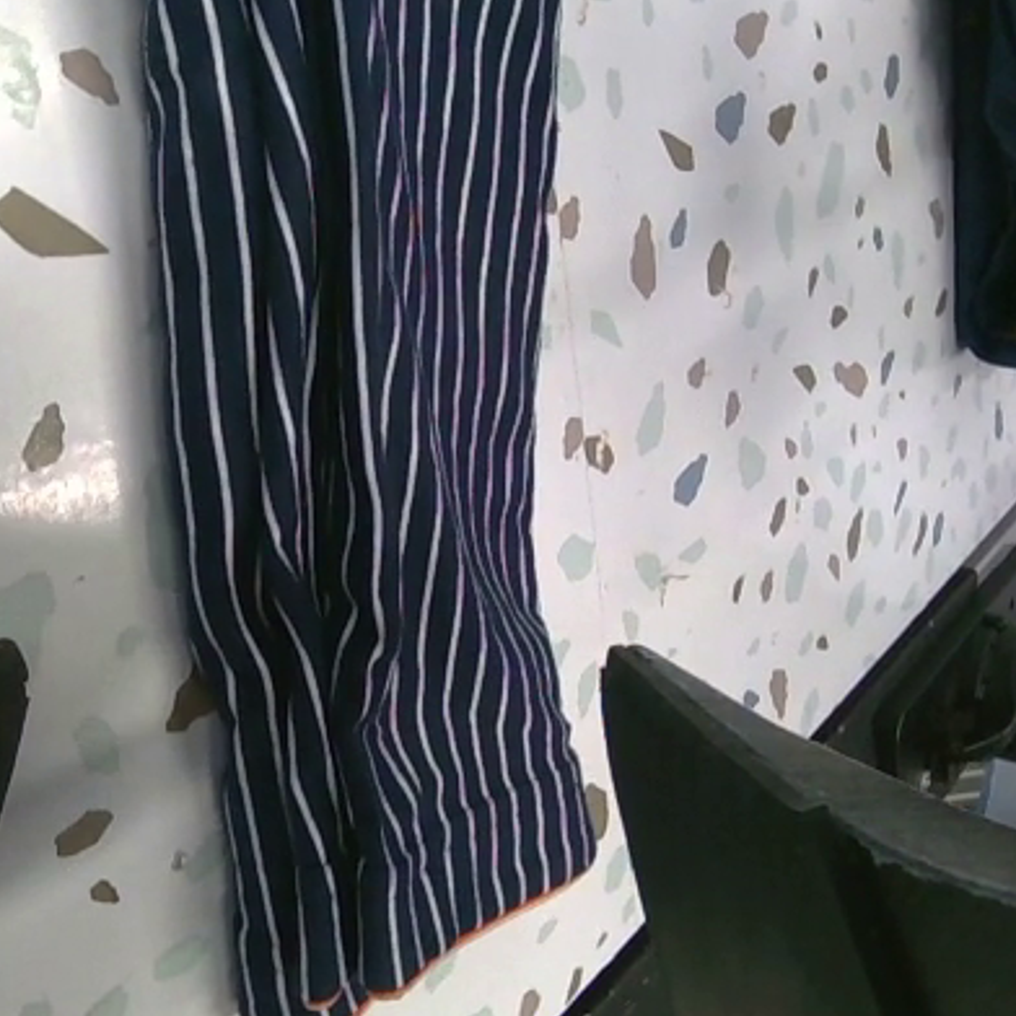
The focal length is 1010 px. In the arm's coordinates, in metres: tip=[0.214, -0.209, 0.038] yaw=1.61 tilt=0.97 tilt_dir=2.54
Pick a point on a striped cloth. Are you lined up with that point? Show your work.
Striped cloth: at (351, 24)
Spot straight below the gripper: (214, 635)
Error right in the picture ≈ 0.012 m
Error up in the picture ≈ 0.095 m
Picture right, in the arm's axes = (cos(yaw), sin(yaw)) = (cos(1.61), sin(1.61)) = (-0.039, 0.999)
Picture up, in the arm's axes = (-sin(yaw), cos(yaw)) = (-0.999, -0.039)
Move = error right * picture right + error up * picture up = 0.012 * (-0.039, 0.999) + 0.095 * (-0.999, -0.039) = (-0.095, 0.008) m
Target = tip + move = (0.214, -0.209) + (-0.095, 0.008) = (0.119, -0.201) m
Distance to move = sqrt((-0.095)^2 + 0.008^2) = 0.095 m
Lined up (within 0.02 m)? 0.095 >= 0.02, so no
